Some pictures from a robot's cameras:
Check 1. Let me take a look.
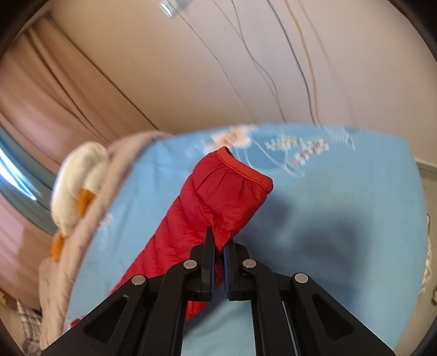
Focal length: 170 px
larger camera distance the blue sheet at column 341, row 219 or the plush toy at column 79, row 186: the plush toy
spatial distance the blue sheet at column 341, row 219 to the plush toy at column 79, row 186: 0.82 metres
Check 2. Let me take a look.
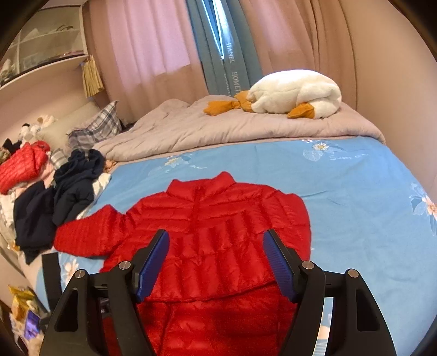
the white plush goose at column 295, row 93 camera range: 0.60 metres
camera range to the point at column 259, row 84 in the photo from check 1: 0.53 metres
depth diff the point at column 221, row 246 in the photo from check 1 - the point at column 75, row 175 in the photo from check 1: -0.42 metres
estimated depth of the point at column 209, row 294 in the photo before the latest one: 0.07 metres
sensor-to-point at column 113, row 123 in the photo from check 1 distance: 1.10 metres
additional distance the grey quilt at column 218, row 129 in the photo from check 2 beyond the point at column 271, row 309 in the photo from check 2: 0.51 metres
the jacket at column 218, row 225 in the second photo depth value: 0.32 metres
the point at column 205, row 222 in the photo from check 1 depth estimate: 0.12 metres
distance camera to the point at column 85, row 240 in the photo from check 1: 0.50 metres
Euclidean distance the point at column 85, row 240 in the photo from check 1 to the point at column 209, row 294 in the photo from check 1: 0.71 metres
